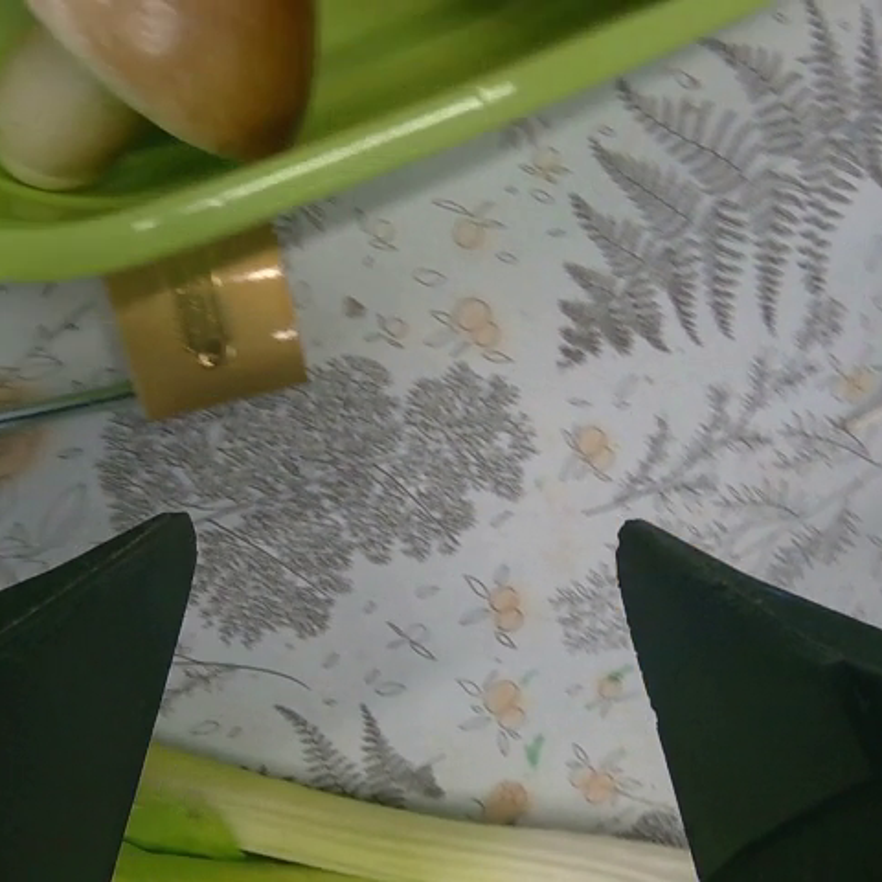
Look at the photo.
What is the fingertip distance to the brass padlock near (208, 333) (millimeters)? Answer in JSON.

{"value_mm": 79}

